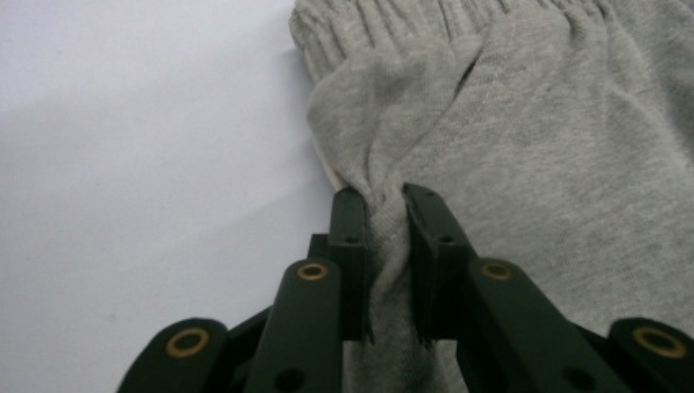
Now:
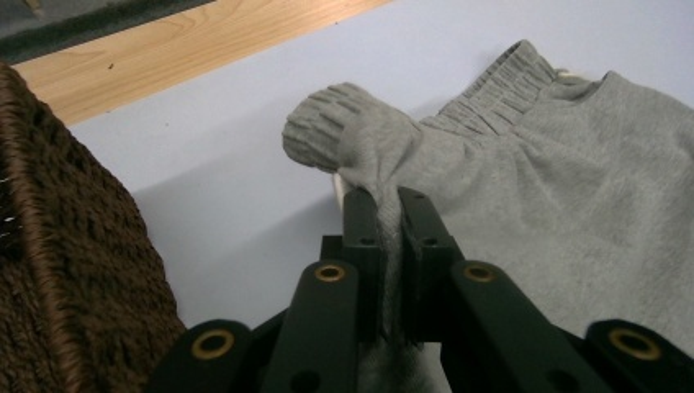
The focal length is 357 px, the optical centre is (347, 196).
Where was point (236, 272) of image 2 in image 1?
[41, 367]
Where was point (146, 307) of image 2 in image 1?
out of view
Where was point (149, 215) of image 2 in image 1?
out of view
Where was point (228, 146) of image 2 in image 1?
[70, 82]
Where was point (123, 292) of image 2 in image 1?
out of view
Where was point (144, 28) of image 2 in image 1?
out of view
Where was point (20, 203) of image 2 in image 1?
out of view
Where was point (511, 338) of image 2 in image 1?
on the gripper
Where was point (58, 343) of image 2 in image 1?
moved
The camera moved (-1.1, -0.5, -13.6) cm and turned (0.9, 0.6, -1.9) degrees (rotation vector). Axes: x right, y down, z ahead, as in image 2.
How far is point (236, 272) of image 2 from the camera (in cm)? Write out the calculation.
Match in image 1: (41, 367)
Lens distortion: small
Without the rotation = (41, 367) rotated by (-0.9, -0.6, 1.9) degrees = (26, 365)
Shift in x = 26 − 236 = -210 px
Pixels from centre = 26 − 347 = -321 px
Depth = (focal length × move right − pixels from centre × move ahead) / shift = (357 × (-1.1) − (-321) × (-13.6)) / (-210) = (-392.7 − 4365.6) / (-210) = -4758.3 / (-210) = 22.7 cm
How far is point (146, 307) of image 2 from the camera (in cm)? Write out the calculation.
Match in image 1: out of view, so can't triangulate
Depth by eye ≈ 16.2 cm
